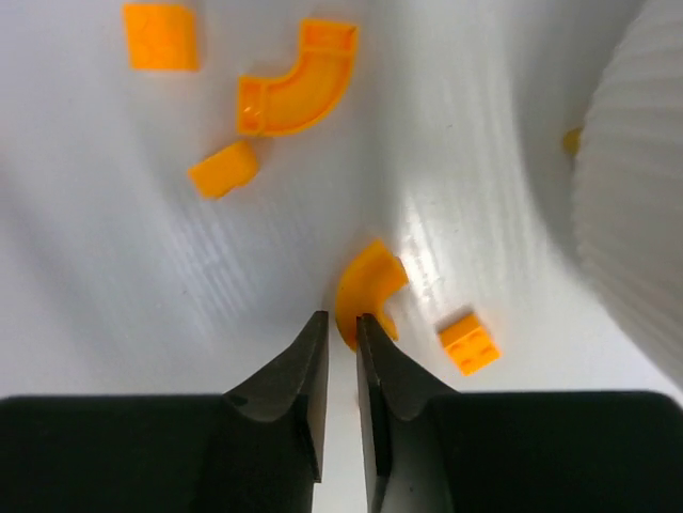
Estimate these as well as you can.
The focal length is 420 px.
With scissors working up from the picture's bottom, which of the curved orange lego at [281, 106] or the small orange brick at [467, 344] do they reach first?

the small orange brick

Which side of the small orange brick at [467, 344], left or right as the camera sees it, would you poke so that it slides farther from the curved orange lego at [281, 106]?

left

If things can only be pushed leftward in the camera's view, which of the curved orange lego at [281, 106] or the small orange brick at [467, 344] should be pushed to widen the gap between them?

the curved orange lego

